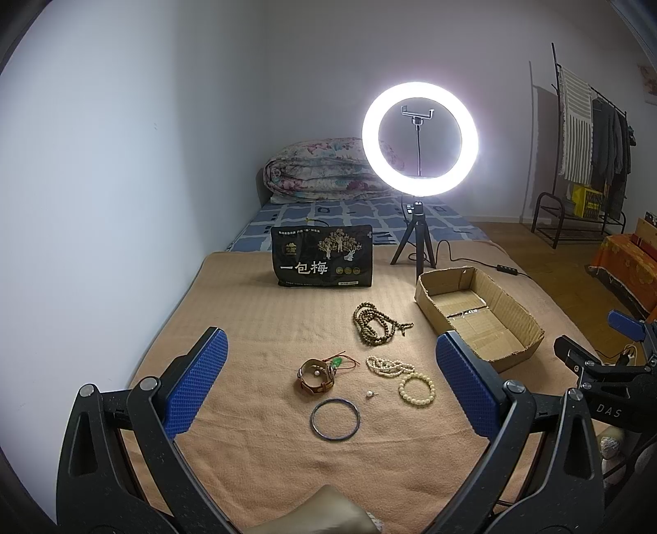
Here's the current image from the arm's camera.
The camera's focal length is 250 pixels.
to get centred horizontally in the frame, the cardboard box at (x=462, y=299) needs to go left.
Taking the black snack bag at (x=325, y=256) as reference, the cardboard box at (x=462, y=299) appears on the right side in the photo.
